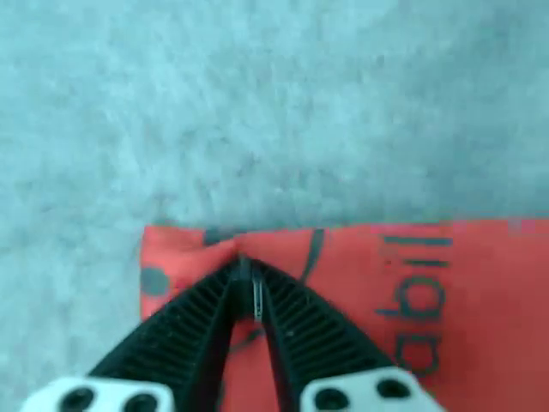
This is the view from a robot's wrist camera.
Looking through the camera, the red shirt at (386, 300) is about 12 cm away.
From the lens, the point at (140, 318) is about 12 cm away.
From the lens, the point at (537, 379) is about 12 cm away.
